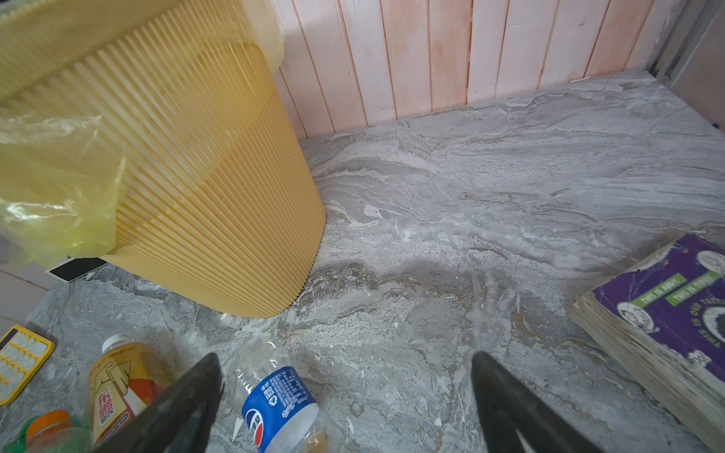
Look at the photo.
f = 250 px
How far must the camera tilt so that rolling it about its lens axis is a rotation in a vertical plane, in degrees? 50
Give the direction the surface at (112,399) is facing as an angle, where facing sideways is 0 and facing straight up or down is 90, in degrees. 88
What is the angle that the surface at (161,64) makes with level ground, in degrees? 77
